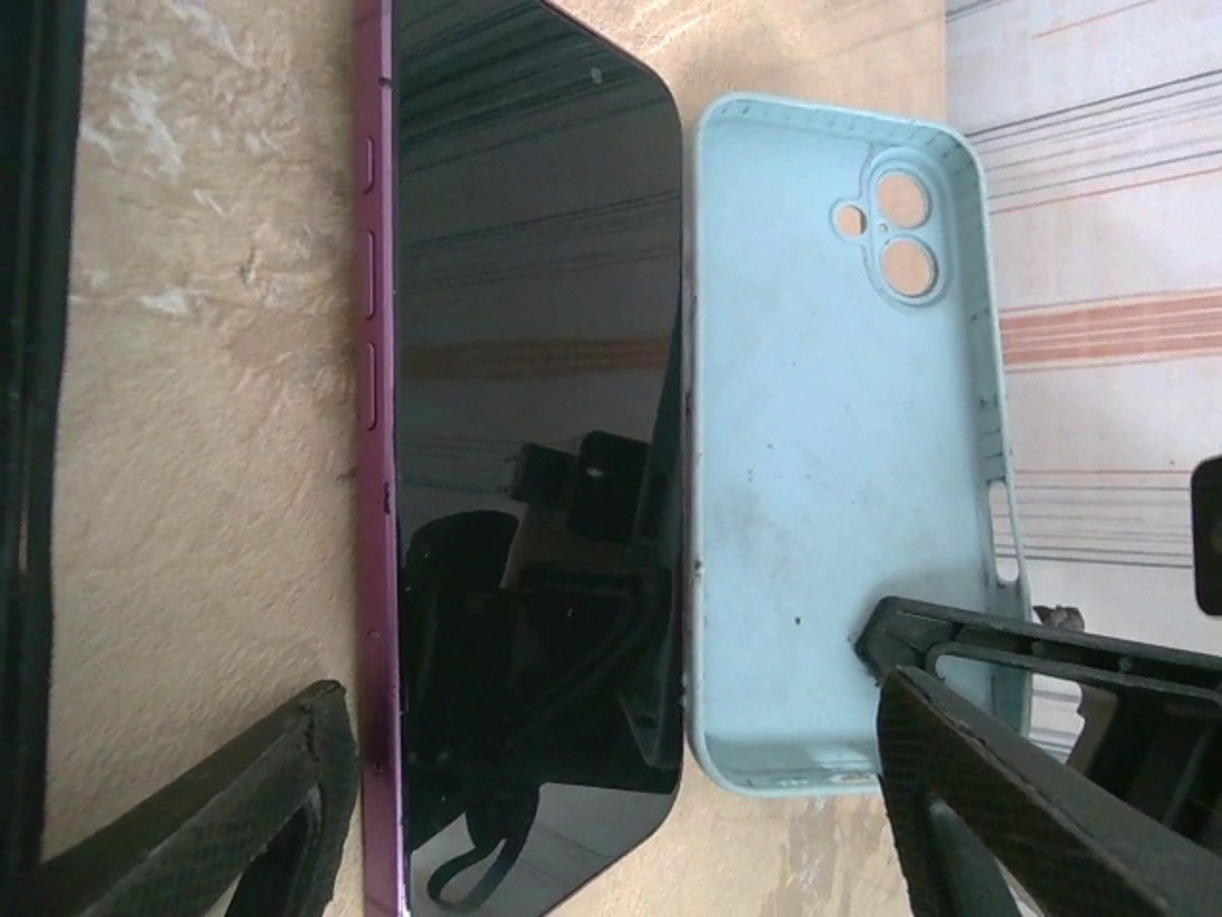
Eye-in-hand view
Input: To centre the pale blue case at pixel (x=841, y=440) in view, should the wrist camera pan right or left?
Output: right
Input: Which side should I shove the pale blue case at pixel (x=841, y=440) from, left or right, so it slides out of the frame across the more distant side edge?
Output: right
